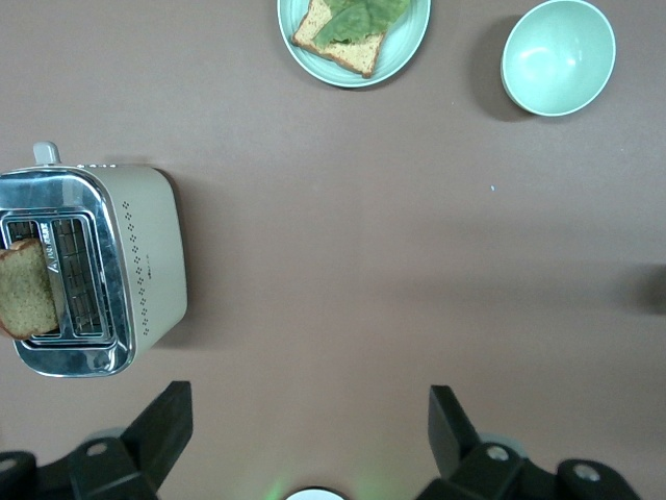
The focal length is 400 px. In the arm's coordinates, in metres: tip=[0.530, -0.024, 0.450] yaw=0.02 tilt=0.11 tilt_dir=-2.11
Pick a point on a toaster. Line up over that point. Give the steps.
Toaster: at (102, 219)
Where the gripper would land: (346, 242)
Offset right in the picture: about -0.264 m
Offset up in the picture: about 0.054 m
Picture right, in the arm's axes = (cos(yaw), sin(yaw)) = (cos(0.02), sin(0.02)) = (1.000, 0.020)
Picture up, in the arm's axes = (-sin(yaw), cos(yaw)) = (-0.020, 1.000)
Move = offset right * picture right + offset up * picture up = -0.264 * (1.000, 0.020) + 0.054 * (-0.020, 1.000) = (-0.265, 0.049) m
Target = tip + move = (0.530, -0.024) + (-0.265, 0.049) = (0.265, 0.025) m
Length of the move = sqrt((-0.265)^2 + 0.049^2) = 0.269 m
Already lined up (within 0.02 m)? 0.269 >= 0.02, so no
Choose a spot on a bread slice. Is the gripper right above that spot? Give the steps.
Bread slice: at (28, 315)
Where the gripper would land: (346, 242)
Offset right in the picture: about -0.354 m
Offset up in the picture: about -0.052 m
Picture right, in the arm's axes = (cos(yaw), sin(yaw)) = (cos(0.02), sin(0.02)) = (1.000, 0.020)
Picture up, in the arm's axes = (-sin(yaw), cos(yaw)) = (-0.020, 1.000)
Move = offset right * picture right + offset up * picture up = -0.354 * (1.000, 0.020) + (-0.052) * (-0.020, 1.000) = (-0.353, -0.059) m
Target = tip + move = (0.530, -0.024) + (-0.353, -0.059) = (0.177, -0.083) m
Length of the move = sqrt((-0.353)^2 + (-0.059)^2) = 0.358 m
Lined up (within 0.02 m)? 0.358 >= 0.02, so no
